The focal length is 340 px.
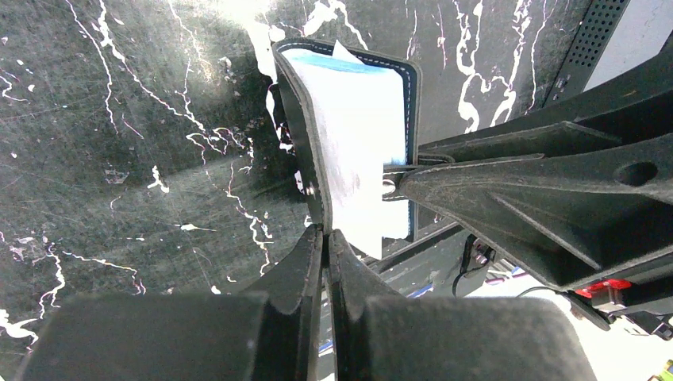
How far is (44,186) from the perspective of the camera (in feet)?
0.48

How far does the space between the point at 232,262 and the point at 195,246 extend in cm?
2.9

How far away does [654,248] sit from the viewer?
0.362 feet

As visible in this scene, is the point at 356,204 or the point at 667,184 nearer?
the point at 667,184

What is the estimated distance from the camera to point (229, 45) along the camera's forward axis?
0.15 m

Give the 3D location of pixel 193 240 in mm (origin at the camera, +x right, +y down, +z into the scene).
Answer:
(-80, 27, 199)

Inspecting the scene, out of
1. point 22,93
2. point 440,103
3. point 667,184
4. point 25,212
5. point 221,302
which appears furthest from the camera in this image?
point 440,103

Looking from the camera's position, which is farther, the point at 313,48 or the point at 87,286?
the point at 87,286

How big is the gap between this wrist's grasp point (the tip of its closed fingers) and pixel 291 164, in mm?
69

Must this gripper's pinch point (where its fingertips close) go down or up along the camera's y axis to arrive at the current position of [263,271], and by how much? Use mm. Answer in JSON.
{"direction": "down", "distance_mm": 37}

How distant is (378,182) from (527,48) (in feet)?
0.64

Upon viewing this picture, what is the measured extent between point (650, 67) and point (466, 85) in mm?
134

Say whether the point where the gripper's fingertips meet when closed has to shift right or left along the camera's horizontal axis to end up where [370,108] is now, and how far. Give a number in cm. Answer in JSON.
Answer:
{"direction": "right", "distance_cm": 2.0}

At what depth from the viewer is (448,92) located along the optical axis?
0.782ft

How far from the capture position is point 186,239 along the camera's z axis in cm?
19.6

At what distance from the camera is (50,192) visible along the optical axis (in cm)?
14.9

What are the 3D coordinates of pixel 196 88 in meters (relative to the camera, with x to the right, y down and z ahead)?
(-0.062, -0.049, 0.157)

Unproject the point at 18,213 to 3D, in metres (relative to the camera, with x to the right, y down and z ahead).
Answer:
(-0.136, 0.009, 0.148)

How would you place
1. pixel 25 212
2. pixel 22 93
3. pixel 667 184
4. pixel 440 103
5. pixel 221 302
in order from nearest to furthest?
1. pixel 221 302
2. pixel 667 184
3. pixel 22 93
4. pixel 25 212
5. pixel 440 103

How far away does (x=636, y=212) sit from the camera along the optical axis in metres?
0.12

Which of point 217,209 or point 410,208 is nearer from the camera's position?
point 410,208

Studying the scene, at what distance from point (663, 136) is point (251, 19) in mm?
156

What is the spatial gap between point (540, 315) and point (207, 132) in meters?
0.17

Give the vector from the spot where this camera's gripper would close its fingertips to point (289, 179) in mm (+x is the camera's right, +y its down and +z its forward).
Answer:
(-23, -26, 60)

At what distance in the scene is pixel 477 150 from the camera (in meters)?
0.14

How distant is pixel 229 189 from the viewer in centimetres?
19.3

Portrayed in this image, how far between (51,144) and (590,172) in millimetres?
201
